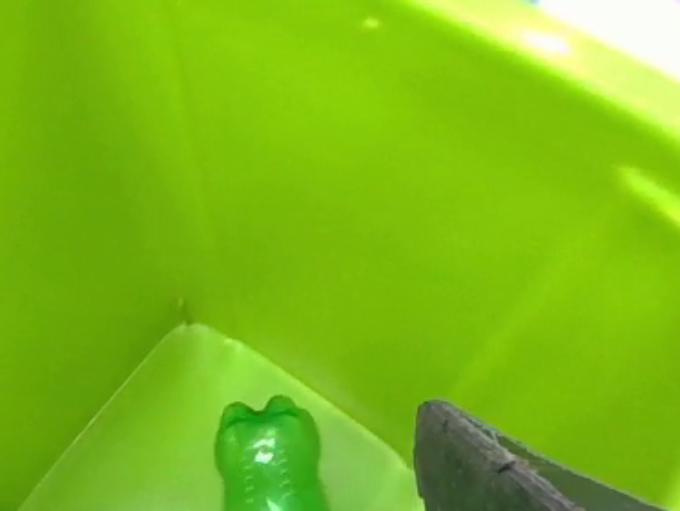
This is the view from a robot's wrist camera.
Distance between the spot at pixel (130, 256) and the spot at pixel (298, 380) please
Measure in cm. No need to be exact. Approximately 17 centimetres.
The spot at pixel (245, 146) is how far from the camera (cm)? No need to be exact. 35 centimetres, roughly.
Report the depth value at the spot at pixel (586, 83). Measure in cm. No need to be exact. 23 centimetres from the camera.
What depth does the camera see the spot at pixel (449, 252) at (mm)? Around 322 millimetres.
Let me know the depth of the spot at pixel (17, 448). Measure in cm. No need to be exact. 46 centimetres.
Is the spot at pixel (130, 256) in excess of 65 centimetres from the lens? No.
